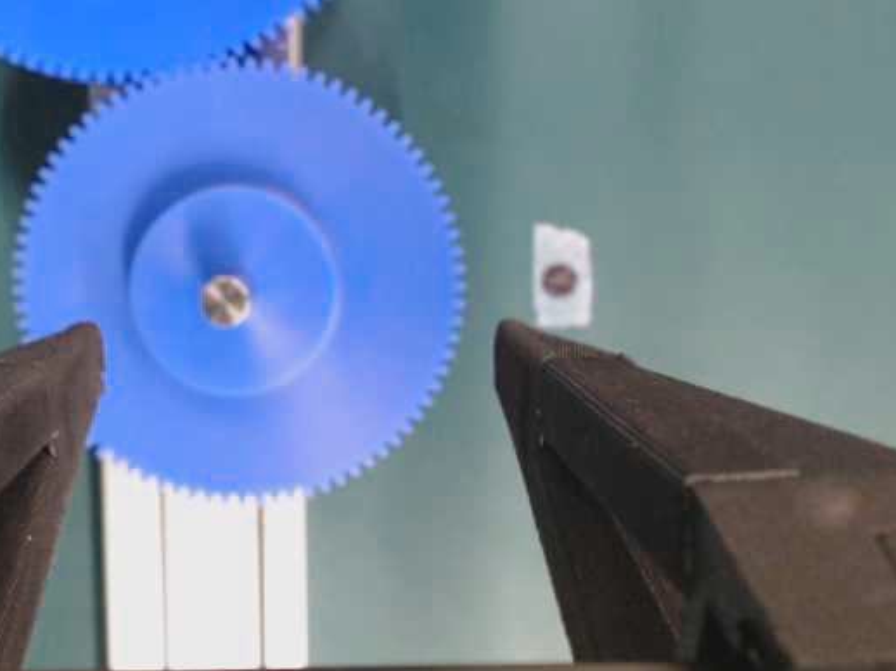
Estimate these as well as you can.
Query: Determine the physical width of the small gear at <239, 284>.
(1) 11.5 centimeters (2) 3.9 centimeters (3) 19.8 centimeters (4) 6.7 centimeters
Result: 1
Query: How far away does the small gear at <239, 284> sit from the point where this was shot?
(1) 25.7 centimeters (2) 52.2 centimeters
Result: 1
